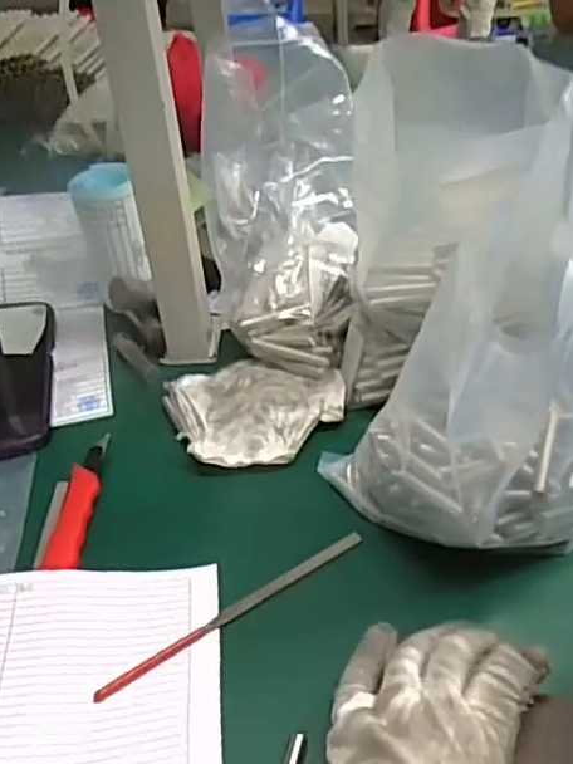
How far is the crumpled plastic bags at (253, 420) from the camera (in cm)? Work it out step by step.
Edges: (164, 409), (345, 395)
Real span ≈ 11.9 cm
Span in the image = sqrt((345 - 164)^2 + (409 - 395)^2) = 182 px
Focal length ≈ 800 px
Distance from the camera = focal length * real span / span in the image = 800 * 11.9 / 182 = 52.3 cm
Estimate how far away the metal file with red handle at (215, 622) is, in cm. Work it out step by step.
Edges: (92, 699), (358, 534)
Real span ≈ 16.3 cm
Span in the image = sqrt((358 - 92)^2 + (699 - 534)^2) = 313 px
Distance from the camera = focal length * real span / span in the image = 800 * 16.3 / 313 = 41.7 cm
